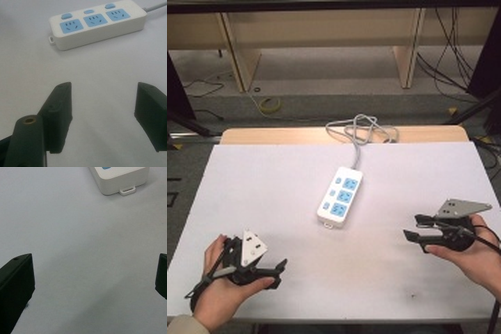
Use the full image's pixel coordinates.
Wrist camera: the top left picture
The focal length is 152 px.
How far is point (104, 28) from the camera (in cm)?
24.8
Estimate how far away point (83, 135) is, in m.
0.169
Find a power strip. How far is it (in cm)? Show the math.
Pixel: (99, 23)
Opposite edges: (53, 34), (145, 12)
Apparent size = sqrt((145 - 53)^2 + (34 - 12)^2) = 95 px
Physical size ≈ 16.5 cm
Distance from the camera = focal length * physical size / apparent size = 152 * 16.5 / 95 = 26.4 cm
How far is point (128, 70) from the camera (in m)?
0.224
